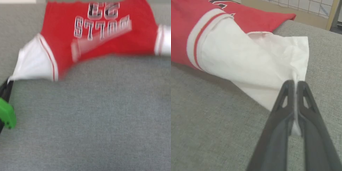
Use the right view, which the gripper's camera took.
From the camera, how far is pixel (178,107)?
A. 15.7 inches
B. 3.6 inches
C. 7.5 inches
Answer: C. 7.5 inches
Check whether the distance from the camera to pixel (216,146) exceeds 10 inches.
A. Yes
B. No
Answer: B. No
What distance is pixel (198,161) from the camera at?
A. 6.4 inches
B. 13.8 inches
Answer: A. 6.4 inches
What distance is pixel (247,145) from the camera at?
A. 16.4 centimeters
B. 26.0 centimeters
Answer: A. 16.4 centimeters
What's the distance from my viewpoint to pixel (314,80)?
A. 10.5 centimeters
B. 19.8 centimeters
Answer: B. 19.8 centimeters
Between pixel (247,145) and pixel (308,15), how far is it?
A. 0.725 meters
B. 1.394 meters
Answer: A. 0.725 meters
